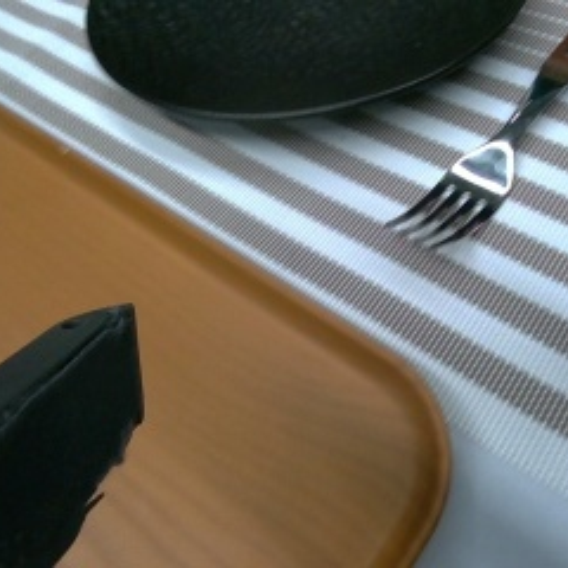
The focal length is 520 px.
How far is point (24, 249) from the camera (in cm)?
19.7
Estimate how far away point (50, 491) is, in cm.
6.5
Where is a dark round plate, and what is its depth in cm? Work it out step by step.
Position in the image: (242, 60)
Endpoints: (98, 59), (467, 59)
Span in pixels = 467 - 98 = 369 px
Real span: about 15.7 cm
Distance = focal length * real span / span in pixels = 520 * 15.7 / 369 = 22.1 cm
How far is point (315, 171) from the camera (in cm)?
20.4
